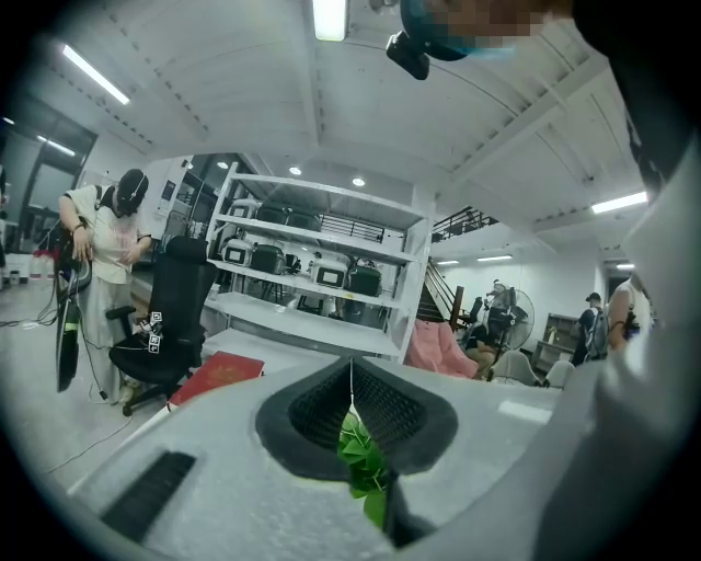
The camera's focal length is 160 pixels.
From where this photo was taken, how far away is point (432, 301)? Answer in a sentence.

The camera is separated from point (432, 301) by 5.04m.

From where this photo was taken, how far away is point (445, 271)? Answer in a sentence.

The camera is separated from point (445, 271) by 6.34m.

From where this photo was taken, how far away is point (463, 198)? Answer in a sentence.

The camera is separated from point (463, 198) by 2.06m.

From where this photo was taken, how far away is point (236, 217)? Answer in a sentence.

The camera is separated from point (236, 217) by 1.25m.

From where this photo was taken, how far away is point (214, 297)? Answer in a sentence.

The camera is separated from point (214, 297) by 1.30m.

From where this photo was taken, how far away is point (475, 266)? Answer in a sentence.

The camera is separated from point (475, 266) by 4.81m.

Report the depth value at point (461, 330). Answer in a sentence.

Relative to the camera, point (461, 330) sits at a depth of 4.21m.

